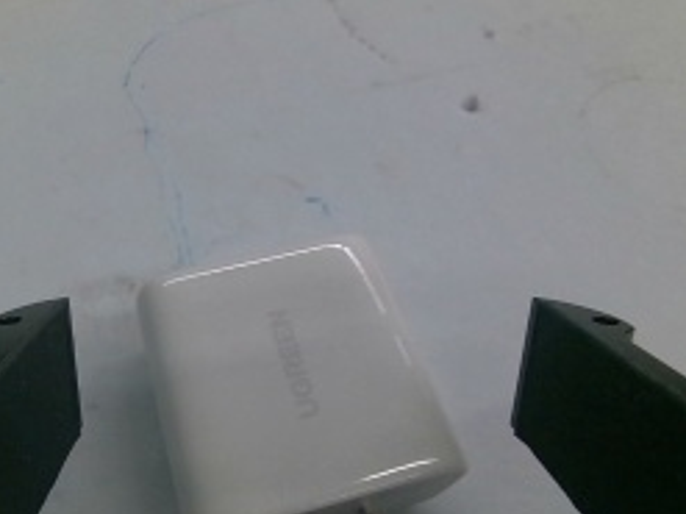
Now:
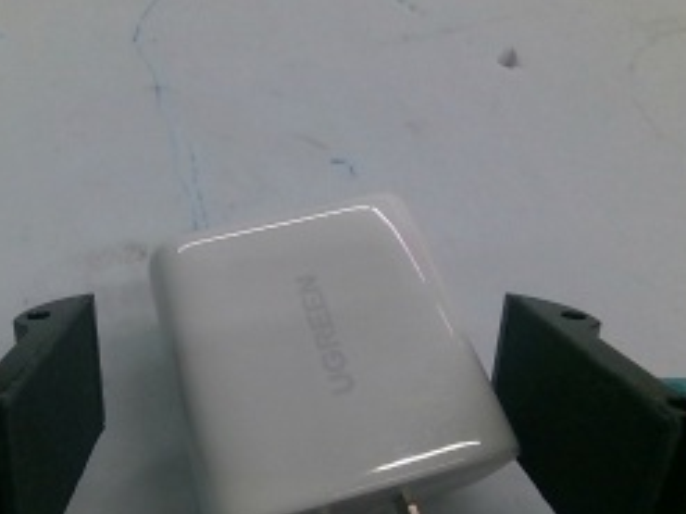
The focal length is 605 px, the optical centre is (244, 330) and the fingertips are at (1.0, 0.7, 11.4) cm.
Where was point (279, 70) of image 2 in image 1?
[259, 114]
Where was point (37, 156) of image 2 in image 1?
[34, 195]
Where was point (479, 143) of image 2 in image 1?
[443, 182]
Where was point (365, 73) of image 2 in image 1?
[338, 117]
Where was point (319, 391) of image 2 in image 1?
[287, 414]
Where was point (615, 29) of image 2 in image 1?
[568, 77]
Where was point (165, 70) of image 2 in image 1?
[153, 114]
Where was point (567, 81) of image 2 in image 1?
[524, 125]
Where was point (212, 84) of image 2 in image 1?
[197, 127]
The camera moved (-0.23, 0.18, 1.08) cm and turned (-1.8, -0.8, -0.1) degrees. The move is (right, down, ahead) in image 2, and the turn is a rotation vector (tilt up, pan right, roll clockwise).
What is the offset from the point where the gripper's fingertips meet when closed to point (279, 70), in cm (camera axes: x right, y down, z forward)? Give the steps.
Match in image 1: (259, 114)
Lens distortion: small
With the camera's turn undone = (259, 114) rotated by (1.8, 0.8, 0.1) degrees = (268, 92)
Disparity in y = 92 - 70 = 22 px
Pixels from centre = 92 - 330 = -238 px
Depth = (focal length * move down - pixels from centre * move ahead) / disparity = (605 * 0.18 - (-238) * 1.08) / 22 = (108.9 - (-257.04)) / 22 = 365.94 / 22 = 16.6 cm
Right of the camera = (x - centre x) * depth / focal length = (279 - 244) * 16.6 / 605 = 1.0 cm
Down from the camera = (y - centre y) * depth / focal length = (70 - 330) * 16.6 / 605 = -7.1 cm
From the fingertips = (right, down, depth) - fingertips = (1.0, -7.1, 16.6) - (1.0, 0.7, 11.4) = (0.0, -7.8, 5.2) cm
Is that point where the fingertips would close? no
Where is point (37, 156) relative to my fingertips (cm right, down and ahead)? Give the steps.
Match in image 1: (34, 195)
Lens distortion: small
With the camera's turn undone = (34, 195) rotated by (1.8, 0.8, 0.1) degrees = (42, 175)
Disparity in y = 175 - 156 = 19 px
Pixels from centre = 175 - 330 = -155 px
Depth = (focal length * move down - pixels from centre * move ahead) / disparity = (605 * 0.18 - (-155) * 1.08) / 19 = (108.9 - (-167.4)) / 19 = 276.3 / 19 = 14.5 cm
Right of the camera = (x - centre x) * depth / focal length = (37 - 244) * 14.5 / 605 = -5.0 cm
Down from the camera = (y - centre y) * depth / focal length = (156 - 330) * 14.5 / 605 = -4.2 cm
From the fingertips = (right, down, depth) - fingertips = (-5.0, -4.2, 14.5) - (1.0, 0.7, 11.4) = (-6.0, -4.9, 3.1) cm
Is that point where the fingertips would close? no
